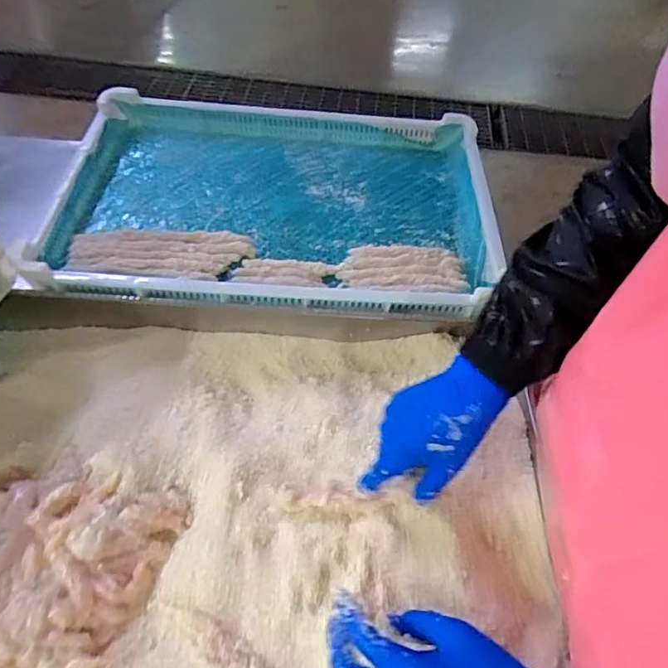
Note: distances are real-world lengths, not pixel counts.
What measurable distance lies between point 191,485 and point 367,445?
0.189 metres

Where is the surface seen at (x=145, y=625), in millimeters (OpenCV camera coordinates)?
(-170, 263, 450)

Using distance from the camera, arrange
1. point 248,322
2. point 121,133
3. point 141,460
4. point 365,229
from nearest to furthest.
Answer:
point 141,460 < point 248,322 < point 365,229 < point 121,133

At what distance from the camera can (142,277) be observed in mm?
579

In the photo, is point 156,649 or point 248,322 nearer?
point 156,649

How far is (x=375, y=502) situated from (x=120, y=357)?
0.343 meters

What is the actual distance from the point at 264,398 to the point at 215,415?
2.44 inches

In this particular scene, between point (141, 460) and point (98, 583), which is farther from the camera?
point (141, 460)

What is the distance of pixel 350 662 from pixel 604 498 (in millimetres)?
223

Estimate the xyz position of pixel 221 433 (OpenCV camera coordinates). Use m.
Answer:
(-0.124, 0.110, 0.550)

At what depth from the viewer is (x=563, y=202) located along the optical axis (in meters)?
2.354

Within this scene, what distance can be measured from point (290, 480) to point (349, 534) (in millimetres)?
86

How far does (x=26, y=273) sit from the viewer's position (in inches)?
22.49

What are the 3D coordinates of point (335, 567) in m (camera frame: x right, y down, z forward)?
(0.001, 0.217, 0.465)

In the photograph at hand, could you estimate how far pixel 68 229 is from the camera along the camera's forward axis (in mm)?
653

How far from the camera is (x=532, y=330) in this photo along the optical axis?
1.285ft

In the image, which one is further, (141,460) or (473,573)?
(141,460)

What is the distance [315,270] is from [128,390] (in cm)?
26.6

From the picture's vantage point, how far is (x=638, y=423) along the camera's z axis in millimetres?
267

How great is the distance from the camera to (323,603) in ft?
1.477

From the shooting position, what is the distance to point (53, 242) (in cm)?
62.9

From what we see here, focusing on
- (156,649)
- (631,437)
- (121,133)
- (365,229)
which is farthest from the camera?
(121,133)

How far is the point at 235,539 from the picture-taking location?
0.477 meters
